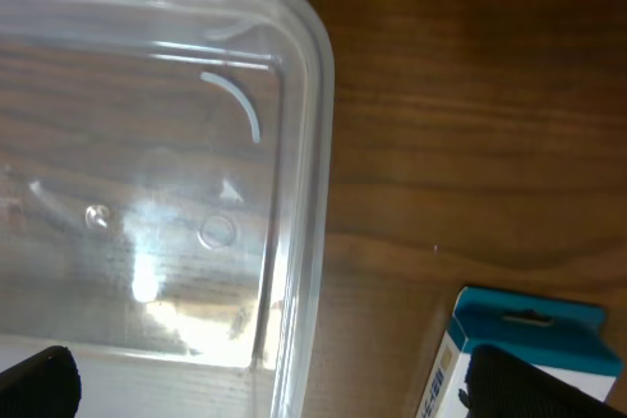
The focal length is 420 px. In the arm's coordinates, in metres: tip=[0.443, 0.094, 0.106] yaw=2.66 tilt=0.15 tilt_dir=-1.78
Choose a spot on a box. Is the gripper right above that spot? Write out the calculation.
Box: pixel (544, 330)
Spot straight below the gripper: (275, 233)
Error right in the image ≈ 0.135 m
Error up in the image ≈ -0.045 m
Image right, in the arm's axes = (cos(yaw), sin(yaw)) = (cos(2.66), sin(2.66)) = (-0.886, 0.463)
Image up, in the arm's axes = (-sin(yaw), cos(yaw)) = (-0.463, -0.886)
Move = error right × image right + error up × image up = 0.135 × (-0.886, 0.463) + (-0.045) × (-0.463, -0.886) = (-0.099, 0.102) m
New position = tip + move = (0.443, 0.094) + (-0.099, 0.102) = (0.344, 0.196) m
Distance to move = √((-0.099)² + 0.102²) = 0.142 m
Lined up (within 0.02 m)? 0.142 ≥ 0.02, so no
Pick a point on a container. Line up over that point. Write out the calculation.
Container: pixel (96, 133)
Spot straight below the gripper: (275, 233)
Error right in the image ≈ -0.085 m
Error up in the image ≈ 0.048 m
Image right, in the arm's axes = (cos(yaw), sin(yaw)) = (cos(2.66), sin(2.66)) = (-0.886, 0.463)
Image up, in the arm's axes = (-sin(yaw), cos(yaw)) = (-0.463, -0.886)
Move = error right × image right + error up × image up = -0.085 × (-0.886, 0.463) + 0.048 × (-0.463, -0.886) = (0.053, -0.082) m
New position = tip + move = (0.443, 0.094) + (0.053, -0.082) = (0.496, 0.012) m
Distance to move = √(0.053² + (-0.082)²) = 0.098 m
Already lined up (within 0.02 m)? 0.098 ≥ 0.02, so no
